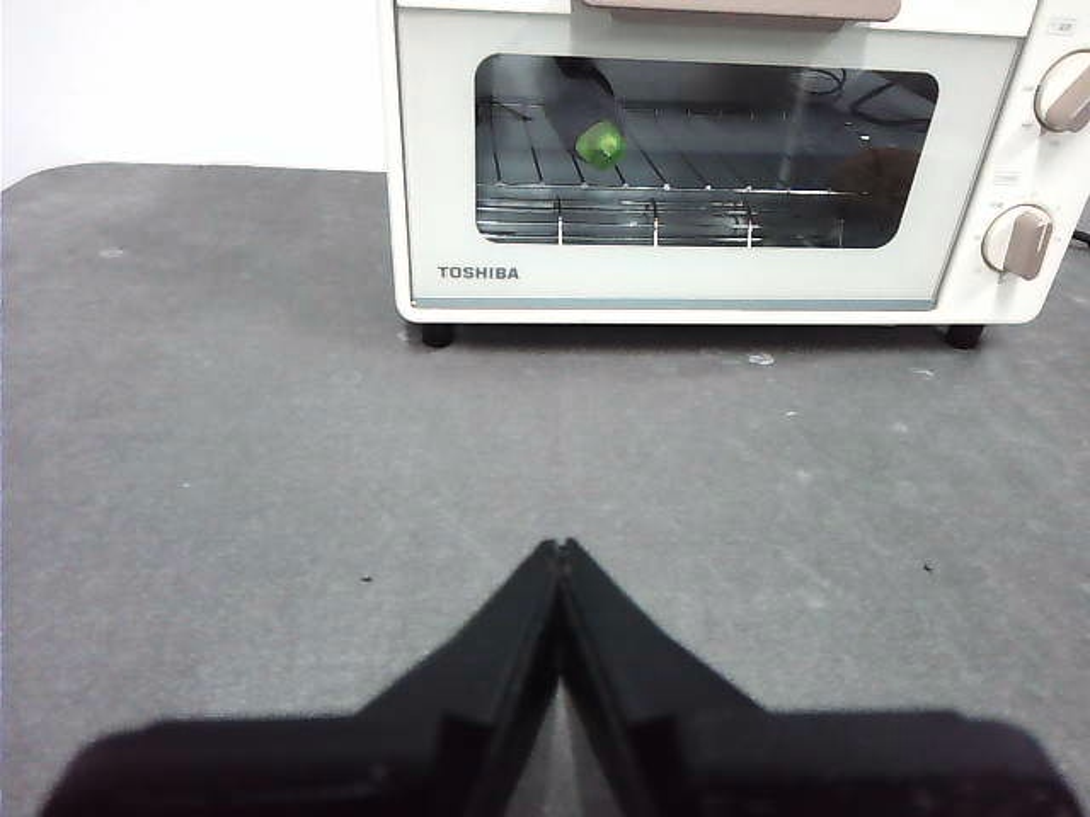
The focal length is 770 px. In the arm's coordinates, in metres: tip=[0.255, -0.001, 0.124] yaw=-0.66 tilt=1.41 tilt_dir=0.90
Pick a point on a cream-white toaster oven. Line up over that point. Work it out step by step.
Cream-white toaster oven: at (603, 160)
Where the gripper would land: below the image
Offset right in the image: about 0.022 m
Offset up in the image: about 0.285 m
Image right, in the arm's axes = (cos(yaw), sin(yaw)) = (cos(-0.66), sin(-0.66)) = (0.790, -0.613)
Image up, in the arm's axes = (-sin(yaw), cos(yaw)) = (0.613, 0.790)
Move = offset right * image right + offset up * image up = 0.022 * (0.790, -0.613) + 0.285 * (0.613, 0.790) = (0.192, 0.212) m
New position = tip + move = (0.255, -0.001) + (0.192, 0.212) = (0.447, 0.211) m
Length of the move = sqrt(0.192^2 + 0.212^2) = 0.286 m
Already lined up (within 0.02 m)? 0.286 >= 0.02, so no
